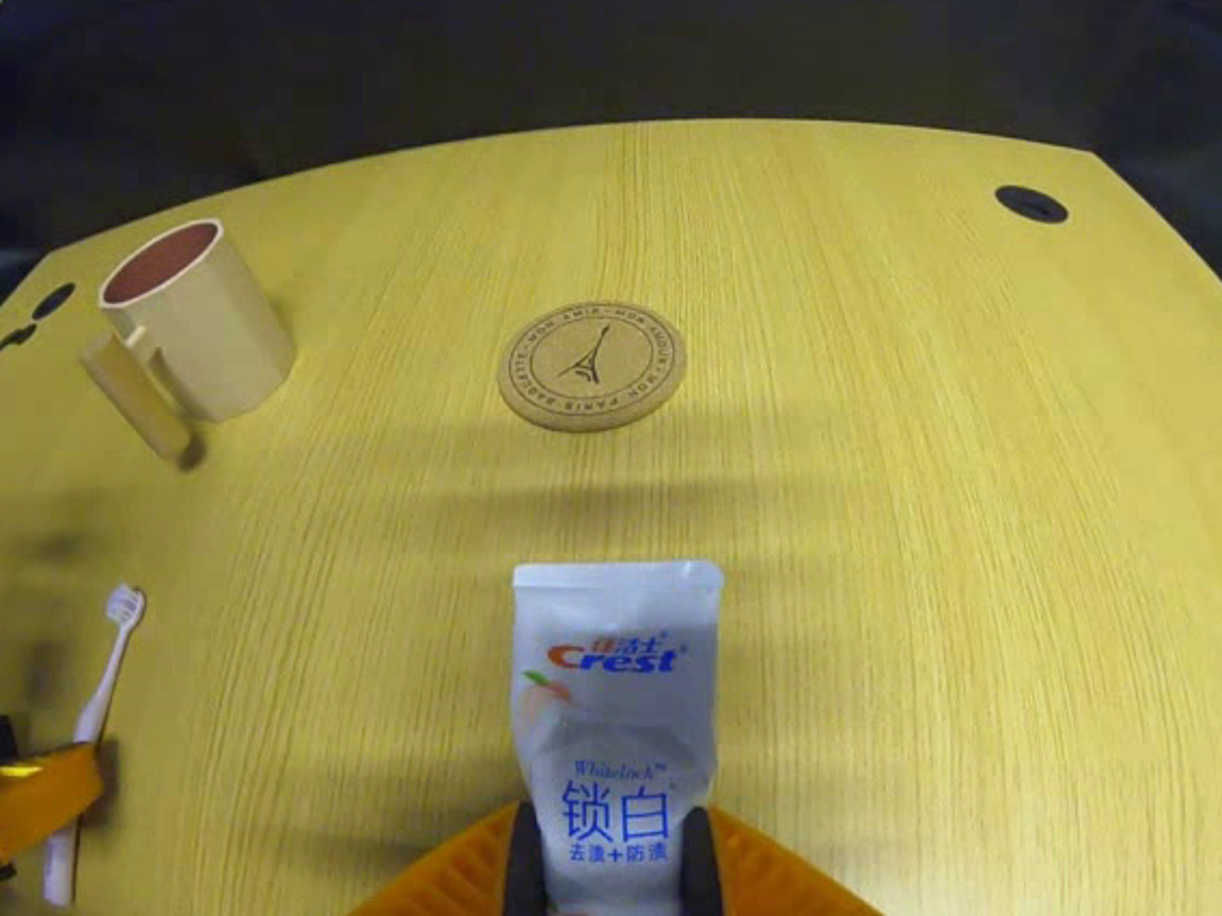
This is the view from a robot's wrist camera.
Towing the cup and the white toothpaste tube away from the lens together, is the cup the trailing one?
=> no
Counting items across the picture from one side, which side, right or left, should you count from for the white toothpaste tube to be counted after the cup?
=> left
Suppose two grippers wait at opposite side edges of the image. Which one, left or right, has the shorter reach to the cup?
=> left
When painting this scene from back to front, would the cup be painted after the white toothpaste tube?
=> no
